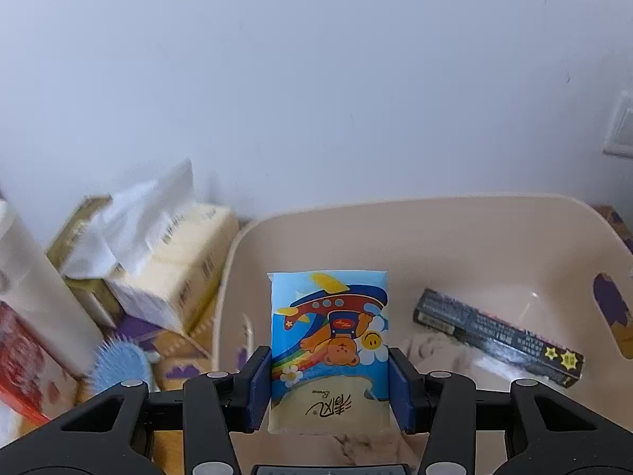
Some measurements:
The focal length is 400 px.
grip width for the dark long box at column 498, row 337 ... 3.3 centimetres
